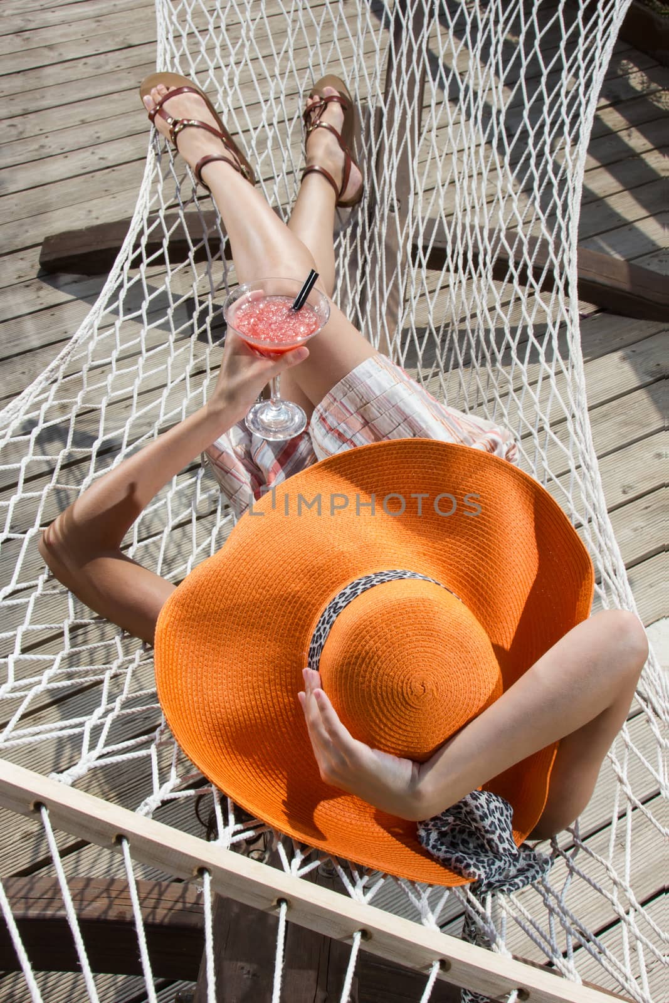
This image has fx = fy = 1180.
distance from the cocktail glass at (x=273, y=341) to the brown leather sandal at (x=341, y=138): 0.6 m.
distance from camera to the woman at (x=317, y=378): 1.4 m.
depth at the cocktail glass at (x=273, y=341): 1.3 m.
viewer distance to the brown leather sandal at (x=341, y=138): 1.8 m.
